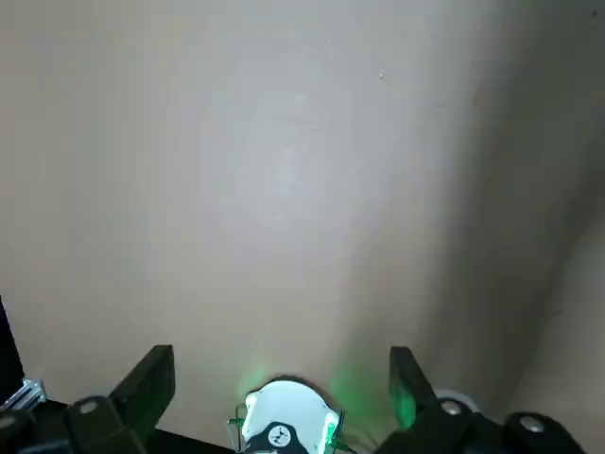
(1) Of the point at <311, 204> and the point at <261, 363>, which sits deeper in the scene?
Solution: The point at <261, 363>
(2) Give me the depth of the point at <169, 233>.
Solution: 63.7 cm
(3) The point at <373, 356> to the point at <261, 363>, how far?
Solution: 21.9 cm
